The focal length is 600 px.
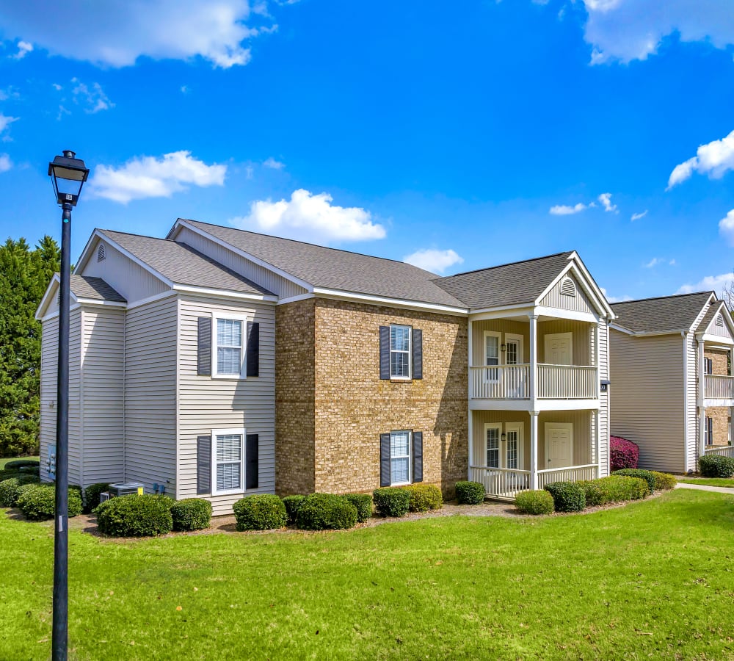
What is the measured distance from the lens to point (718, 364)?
103 ft

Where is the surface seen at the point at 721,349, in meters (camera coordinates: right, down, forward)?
(18.65, 0.99, 31.55)

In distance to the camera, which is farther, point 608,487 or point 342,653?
point 608,487

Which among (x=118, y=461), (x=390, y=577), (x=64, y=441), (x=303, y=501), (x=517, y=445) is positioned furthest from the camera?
(x=517, y=445)

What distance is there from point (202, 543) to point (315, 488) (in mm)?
3805

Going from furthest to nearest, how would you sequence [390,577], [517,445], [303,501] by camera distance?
[517,445]
[303,501]
[390,577]

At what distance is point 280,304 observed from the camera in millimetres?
17656

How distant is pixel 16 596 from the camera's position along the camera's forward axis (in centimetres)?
931

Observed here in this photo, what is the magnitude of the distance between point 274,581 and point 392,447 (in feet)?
26.6

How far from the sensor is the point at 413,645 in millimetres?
8055

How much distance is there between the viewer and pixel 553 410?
22.0m

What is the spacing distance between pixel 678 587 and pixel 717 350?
24771 mm

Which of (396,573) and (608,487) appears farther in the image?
(608,487)

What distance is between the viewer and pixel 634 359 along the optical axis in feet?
90.8

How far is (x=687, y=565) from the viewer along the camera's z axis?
1166 centimetres

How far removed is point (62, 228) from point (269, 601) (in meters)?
6.19

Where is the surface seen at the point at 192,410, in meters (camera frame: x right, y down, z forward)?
(-4.63, 2.14, 15.91)

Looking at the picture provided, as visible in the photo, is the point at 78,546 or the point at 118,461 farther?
the point at 118,461

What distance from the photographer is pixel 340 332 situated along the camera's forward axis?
55.5ft

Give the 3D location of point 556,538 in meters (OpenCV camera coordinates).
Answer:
(4.36, 4.78, 13.77)

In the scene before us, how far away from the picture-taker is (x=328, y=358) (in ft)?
54.3

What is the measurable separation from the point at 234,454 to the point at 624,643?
11.1 m

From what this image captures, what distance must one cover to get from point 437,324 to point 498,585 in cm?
1048
